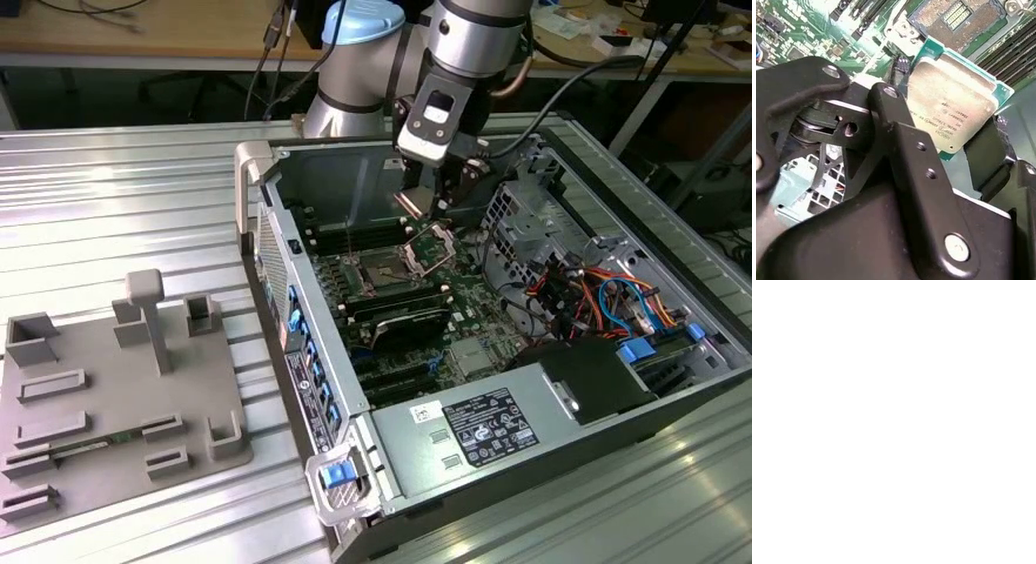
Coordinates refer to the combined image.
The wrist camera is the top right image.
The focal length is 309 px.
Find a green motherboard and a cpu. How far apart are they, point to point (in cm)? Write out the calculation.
Green motherboard: at (801, 14), depth ≈ 23.8 cm
Cpu: at (951, 107), depth ≈ 14.7 cm
Gap in the image plane ≈ 14.2 cm
Depth gap = 23.8 - 14.7 = 9.1 cm
Straight-line distance = sqrt(gap in the image plane^2 + depth gap^2) = sqrt(14.2^2 + 9.1^2) = 16.9 cm
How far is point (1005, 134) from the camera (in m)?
0.149
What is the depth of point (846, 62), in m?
0.264
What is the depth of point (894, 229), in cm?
7.3
